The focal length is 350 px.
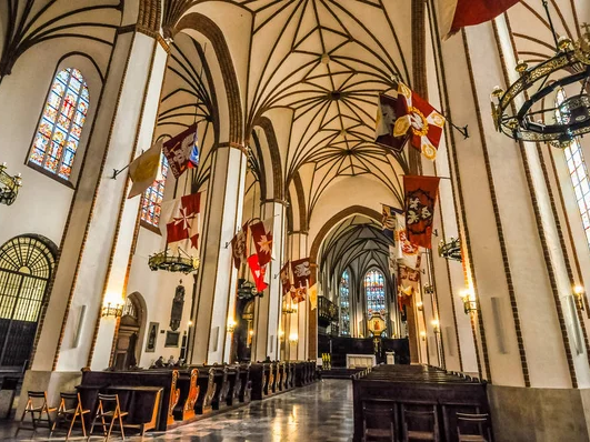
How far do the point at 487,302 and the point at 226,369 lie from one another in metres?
6.65

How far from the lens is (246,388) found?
34.5ft

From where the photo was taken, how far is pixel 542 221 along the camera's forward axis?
17.7 ft

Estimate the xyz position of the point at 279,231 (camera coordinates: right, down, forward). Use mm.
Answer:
(-784, 540, 17919)

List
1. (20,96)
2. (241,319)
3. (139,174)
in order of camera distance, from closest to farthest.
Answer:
(139,174) < (20,96) < (241,319)

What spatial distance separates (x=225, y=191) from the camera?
12639 mm

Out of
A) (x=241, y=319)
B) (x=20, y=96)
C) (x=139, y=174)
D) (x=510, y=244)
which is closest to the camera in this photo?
(x=510, y=244)

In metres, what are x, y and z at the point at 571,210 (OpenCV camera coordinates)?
(10.51, -0.40, 13.24)

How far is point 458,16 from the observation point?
4.31 meters

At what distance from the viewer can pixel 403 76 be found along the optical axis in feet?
44.7

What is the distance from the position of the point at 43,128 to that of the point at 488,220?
13553mm

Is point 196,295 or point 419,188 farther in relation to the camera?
point 196,295

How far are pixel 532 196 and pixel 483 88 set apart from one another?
225 centimetres

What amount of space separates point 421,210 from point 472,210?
1996 millimetres

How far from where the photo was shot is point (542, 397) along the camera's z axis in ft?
15.4

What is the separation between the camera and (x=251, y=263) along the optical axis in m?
11.8

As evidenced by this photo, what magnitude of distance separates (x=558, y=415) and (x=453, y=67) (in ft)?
20.3

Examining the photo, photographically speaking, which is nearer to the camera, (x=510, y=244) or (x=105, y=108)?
(x=510, y=244)

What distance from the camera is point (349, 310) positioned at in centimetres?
4085

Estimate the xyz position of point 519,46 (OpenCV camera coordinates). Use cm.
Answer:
(780, -608, 1213)

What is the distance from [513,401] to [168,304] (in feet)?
54.0

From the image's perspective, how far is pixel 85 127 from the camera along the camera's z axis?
1341 centimetres
